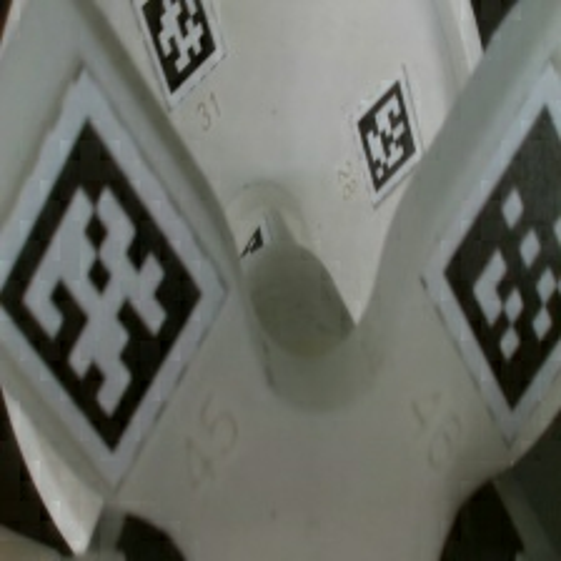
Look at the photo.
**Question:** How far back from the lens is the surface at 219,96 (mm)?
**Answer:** about 158 mm

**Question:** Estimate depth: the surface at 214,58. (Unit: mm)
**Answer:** about 155 mm

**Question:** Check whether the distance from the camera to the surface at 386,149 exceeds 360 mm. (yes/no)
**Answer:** no

